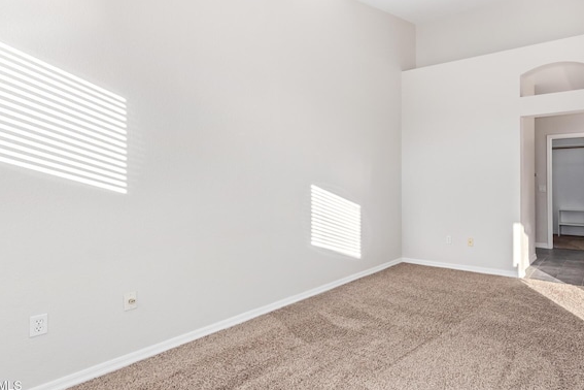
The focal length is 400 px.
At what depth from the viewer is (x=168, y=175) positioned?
2740 mm

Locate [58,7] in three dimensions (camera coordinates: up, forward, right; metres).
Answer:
(1.06, 2.19, -1.32)

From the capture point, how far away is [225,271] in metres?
3.15

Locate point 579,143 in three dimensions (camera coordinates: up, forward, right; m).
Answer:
(0.93, 7.40, 5.19)

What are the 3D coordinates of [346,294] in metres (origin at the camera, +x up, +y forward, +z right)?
(-0.98, 4.00, 0.54)

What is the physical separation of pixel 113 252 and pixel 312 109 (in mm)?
2341

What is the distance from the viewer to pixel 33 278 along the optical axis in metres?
2.12

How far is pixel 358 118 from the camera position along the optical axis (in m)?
4.62

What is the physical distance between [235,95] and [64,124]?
1.35 metres

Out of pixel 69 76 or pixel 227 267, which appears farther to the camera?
pixel 227 267

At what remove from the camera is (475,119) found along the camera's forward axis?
4841mm

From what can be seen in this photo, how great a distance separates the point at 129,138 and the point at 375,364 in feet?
6.87

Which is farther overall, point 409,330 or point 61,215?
point 409,330

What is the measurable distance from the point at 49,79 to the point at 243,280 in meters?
2.00

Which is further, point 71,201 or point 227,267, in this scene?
point 227,267

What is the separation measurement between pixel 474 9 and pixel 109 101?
15.6 feet

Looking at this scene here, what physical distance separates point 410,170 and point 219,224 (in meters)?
3.15

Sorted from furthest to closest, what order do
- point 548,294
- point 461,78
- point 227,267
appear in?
point 461,78
point 548,294
point 227,267

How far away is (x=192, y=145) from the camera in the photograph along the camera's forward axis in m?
2.89

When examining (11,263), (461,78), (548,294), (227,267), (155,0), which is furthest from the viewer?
(461,78)

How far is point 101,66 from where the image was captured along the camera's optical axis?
7.79 ft

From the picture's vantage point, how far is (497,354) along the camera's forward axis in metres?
2.65

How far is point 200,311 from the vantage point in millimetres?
2971
